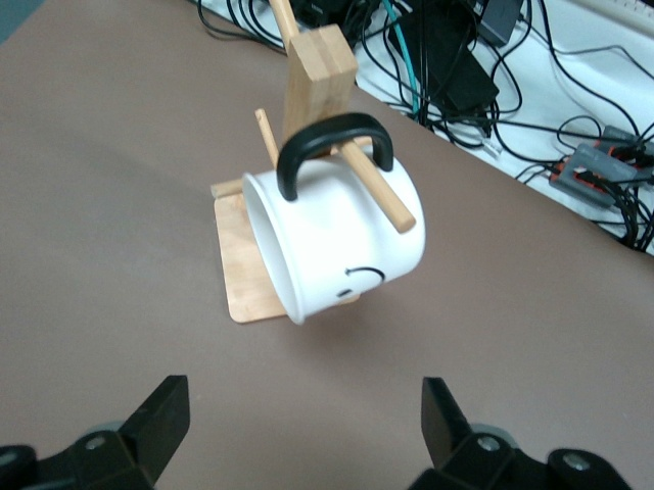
For point x=196, y=439 versus the cup at x=337, y=240, the deeper object is point x=196, y=439.
The cup at x=337, y=240 and point x=631, y=87 sit about 74.3 centimeters from each other.
The camera sees point x=194, y=385 at a depth of 44.2 centimeters.
Comparing how far point x=553, y=98 and point x=638, y=448 are from the camera, the nearer is point x=638, y=448.
Out of point x=631, y=87 and point x=194, y=421, the one further from the camera is point x=631, y=87.
Measured from the camera, point x=152, y=156 is 50.9 centimeters away.
The direct distance between point x=196, y=439 and point x=638, y=448 works out to 54.2 centimeters.
